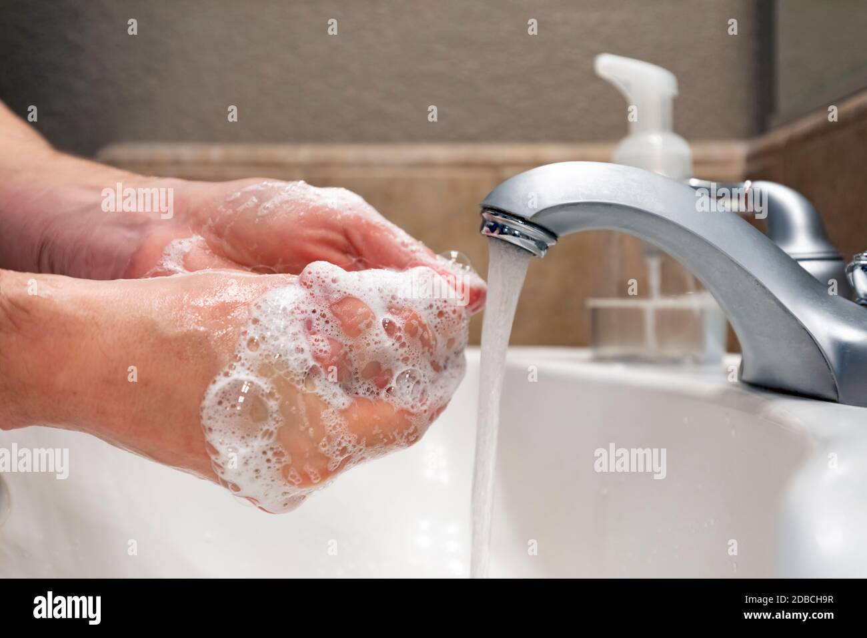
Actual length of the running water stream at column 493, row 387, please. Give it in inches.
5.2

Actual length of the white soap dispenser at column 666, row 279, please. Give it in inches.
6.7

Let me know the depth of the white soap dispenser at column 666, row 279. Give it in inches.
26.9

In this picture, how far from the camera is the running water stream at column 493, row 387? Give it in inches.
18.0

